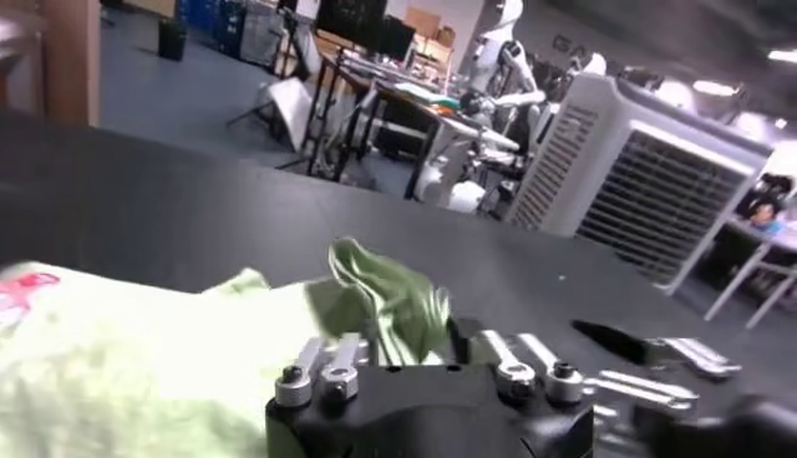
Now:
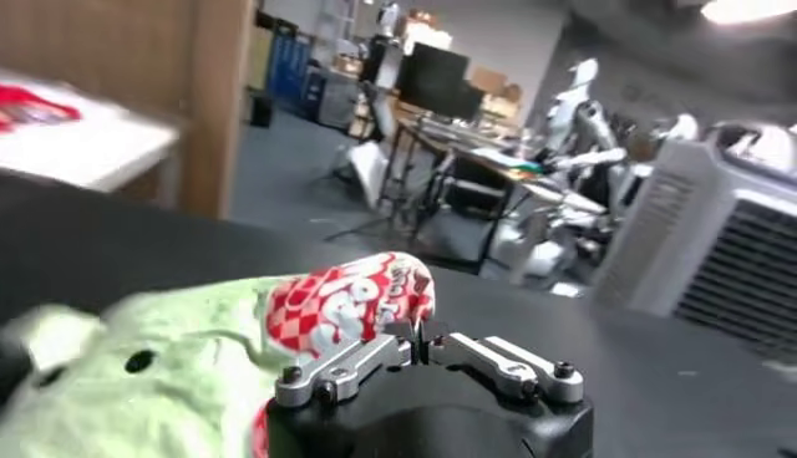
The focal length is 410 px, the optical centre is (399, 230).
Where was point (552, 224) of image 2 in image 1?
[474, 163]
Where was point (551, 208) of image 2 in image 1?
[469, 143]
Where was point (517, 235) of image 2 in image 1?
[440, 175]
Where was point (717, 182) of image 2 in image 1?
[616, 114]
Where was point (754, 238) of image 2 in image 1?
[643, 167]
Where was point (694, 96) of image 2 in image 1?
[617, 49]
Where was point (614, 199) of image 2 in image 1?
[532, 138]
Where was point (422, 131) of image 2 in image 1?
[344, 64]
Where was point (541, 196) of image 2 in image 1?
[457, 129]
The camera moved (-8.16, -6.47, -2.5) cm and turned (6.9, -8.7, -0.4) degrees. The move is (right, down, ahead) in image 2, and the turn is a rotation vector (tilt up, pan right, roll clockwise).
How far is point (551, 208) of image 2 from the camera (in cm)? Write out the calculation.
In image 1: (469, 143)
Lens distortion: small
Without the rotation = (469, 143) rotated by (-6.9, 8.7, 0.4) degrees = (534, 192)
Parallax in x = 534 − 551 = -17 px
Pixels from centre = 534 − 399 = 135 px
Depth = (focal length × move right − pixels from centre × move ahead) / parallax = (410 × (-8.16) − 135 × (-2.5)) / (-17) = (-3345.6 − (-337.5)) / (-17) = -3008.1 / (-17) = 176.9 cm
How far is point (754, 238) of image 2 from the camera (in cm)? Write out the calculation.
In image 1: (643, 167)
Lens distortion: small
Without the rotation = (643, 167) rotated by (-6.9, 8.7, 0.4) degrees = (733, 215)
Parallax in y = 215 − 238 = -23 px
Pixels from centre = 215 − 230 = -15 px
Depth = (focal length × move down − pixels from centre × move ahead) / parallax = (410 × (-6.47) − (-15) × (-2.5)) / (-23) = (-2652.7 − 37.5) / (-23) = -2690.2 / (-23) = 117.0 cm
